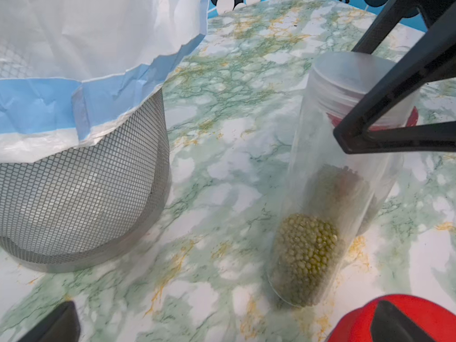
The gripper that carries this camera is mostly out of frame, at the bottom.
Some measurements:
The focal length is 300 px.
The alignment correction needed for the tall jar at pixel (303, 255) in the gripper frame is 0.060 metres to the right and 0.070 metres down.
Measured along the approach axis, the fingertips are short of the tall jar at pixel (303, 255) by 0.093 metres.
